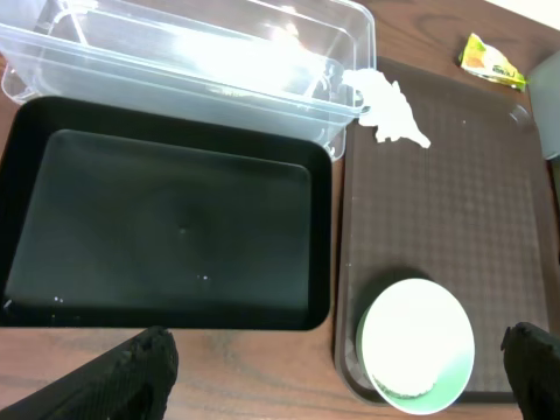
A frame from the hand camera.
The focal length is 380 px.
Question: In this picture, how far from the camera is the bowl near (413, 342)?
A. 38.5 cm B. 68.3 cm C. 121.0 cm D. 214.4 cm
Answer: A.

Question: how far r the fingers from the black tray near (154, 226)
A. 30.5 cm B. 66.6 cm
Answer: A.

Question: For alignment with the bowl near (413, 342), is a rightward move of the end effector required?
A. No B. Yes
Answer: B.

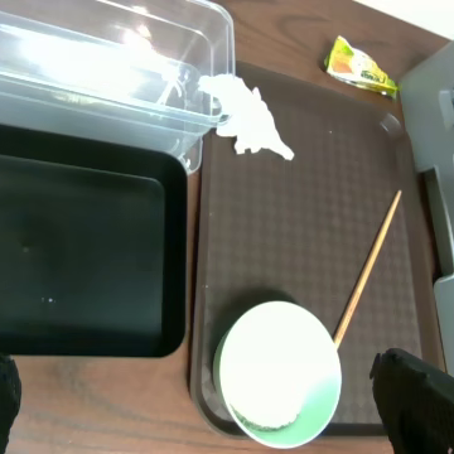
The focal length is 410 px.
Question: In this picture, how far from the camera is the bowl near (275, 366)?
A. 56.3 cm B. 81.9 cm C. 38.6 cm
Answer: C.

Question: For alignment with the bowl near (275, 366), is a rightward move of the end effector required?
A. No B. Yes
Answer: B.

